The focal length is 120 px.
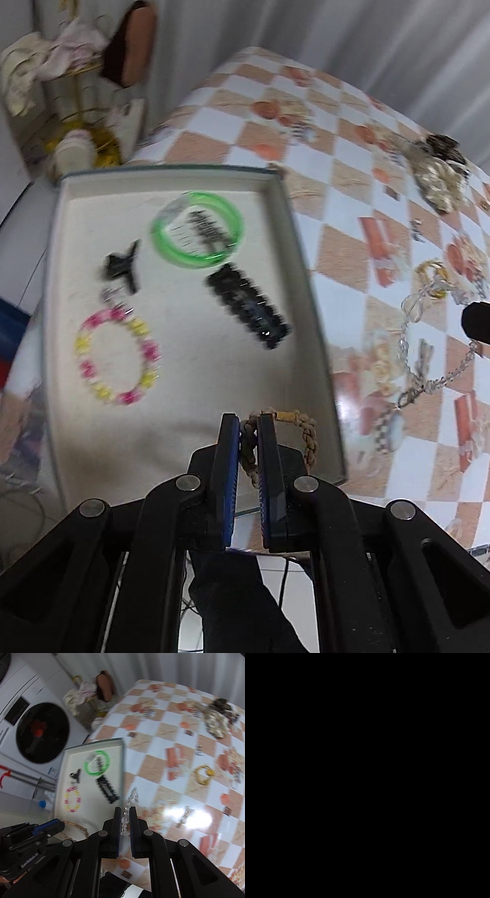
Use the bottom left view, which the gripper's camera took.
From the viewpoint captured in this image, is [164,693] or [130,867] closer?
[130,867]

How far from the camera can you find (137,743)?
33.0 cm

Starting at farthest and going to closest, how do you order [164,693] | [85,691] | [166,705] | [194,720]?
[85,691], [164,693], [166,705], [194,720]

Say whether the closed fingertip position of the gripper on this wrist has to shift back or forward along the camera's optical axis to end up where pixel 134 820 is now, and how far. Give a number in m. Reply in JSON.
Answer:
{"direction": "back", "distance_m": 0.033}

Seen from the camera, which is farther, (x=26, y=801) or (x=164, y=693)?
(x=26, y=801)

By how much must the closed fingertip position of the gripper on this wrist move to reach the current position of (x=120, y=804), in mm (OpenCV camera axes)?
(-8, 28, 154)

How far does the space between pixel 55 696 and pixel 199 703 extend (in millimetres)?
959

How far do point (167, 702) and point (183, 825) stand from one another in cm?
42.3

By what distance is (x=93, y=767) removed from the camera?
0.34 m

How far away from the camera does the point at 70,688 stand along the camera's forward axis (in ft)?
2.40

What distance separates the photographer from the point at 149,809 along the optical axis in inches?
10.25

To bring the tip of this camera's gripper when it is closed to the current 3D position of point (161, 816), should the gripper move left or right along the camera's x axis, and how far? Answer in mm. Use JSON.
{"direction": "right", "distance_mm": 87}

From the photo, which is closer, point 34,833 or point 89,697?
point 34,833

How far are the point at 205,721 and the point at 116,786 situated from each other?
1.214 feet

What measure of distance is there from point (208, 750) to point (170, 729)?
0.13 metres

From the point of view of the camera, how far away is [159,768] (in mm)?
287

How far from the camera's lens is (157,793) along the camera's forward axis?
268 millimetres

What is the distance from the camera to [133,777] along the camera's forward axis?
29.9 centimetres

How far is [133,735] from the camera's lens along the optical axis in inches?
13.54

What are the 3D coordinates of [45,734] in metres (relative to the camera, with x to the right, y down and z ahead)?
(-0.601, -0.323, 0.718)

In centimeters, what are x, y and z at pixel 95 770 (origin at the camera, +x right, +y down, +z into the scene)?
(-8.0, -1.4, 33.1)

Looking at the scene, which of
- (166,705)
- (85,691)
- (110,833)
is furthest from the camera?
(85,691)

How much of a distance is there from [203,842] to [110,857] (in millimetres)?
258

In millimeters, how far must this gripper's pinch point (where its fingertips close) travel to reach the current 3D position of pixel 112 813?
162

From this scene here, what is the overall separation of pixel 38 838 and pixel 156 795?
257 mm

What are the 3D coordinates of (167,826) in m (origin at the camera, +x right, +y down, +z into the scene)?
(0.104, 0.117, 0.234)

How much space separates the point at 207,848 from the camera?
18.0 centimetres
